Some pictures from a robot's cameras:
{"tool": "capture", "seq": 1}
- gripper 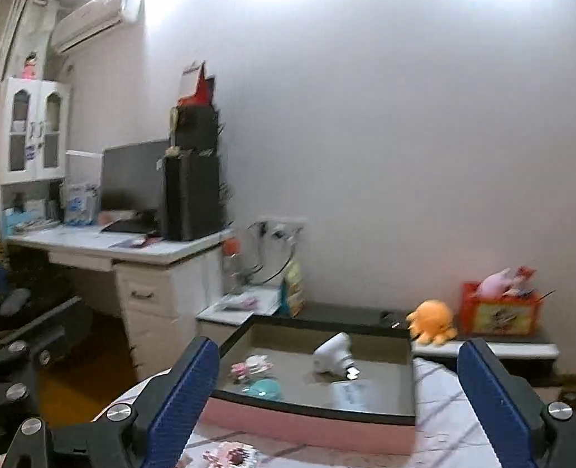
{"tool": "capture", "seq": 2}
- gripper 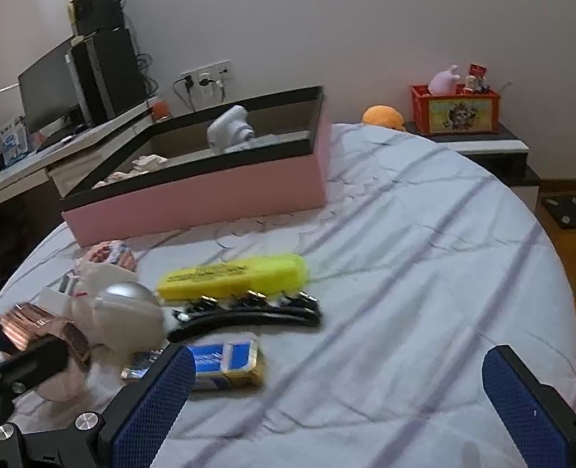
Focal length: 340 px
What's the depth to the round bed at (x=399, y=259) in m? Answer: Looking through the camera, the round bed at (x=399, y=259) is about 0.20 meters away.
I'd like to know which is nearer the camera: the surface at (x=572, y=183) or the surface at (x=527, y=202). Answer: Of the surface at (x=572, y=183) and the surface at (x=527, y=202), the camera is closer to the surface at (x=527, y=202).
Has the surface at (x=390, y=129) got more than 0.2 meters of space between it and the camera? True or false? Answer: true
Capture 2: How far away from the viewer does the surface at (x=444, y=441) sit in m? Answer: In camera coordinates, the surface at (x=444, y=441) has a depth of 0.10 meters.
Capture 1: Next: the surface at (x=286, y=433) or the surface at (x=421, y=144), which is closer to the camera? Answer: Comparing the surface at (x=286, y=433) and the surface at (x=421, y=144), the smaller distance from the camera belongs to the surface at (x=286, y=433).
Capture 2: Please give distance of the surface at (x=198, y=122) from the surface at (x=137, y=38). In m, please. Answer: The segment joining the surface at (x=198, y=122) and the surface at (x=137, y=38) has a length of 1.24 meters.
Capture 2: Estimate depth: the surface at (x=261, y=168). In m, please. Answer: Along the camera's viewing axis, the surface at (x=261, y=168) is 0.27 meters out.
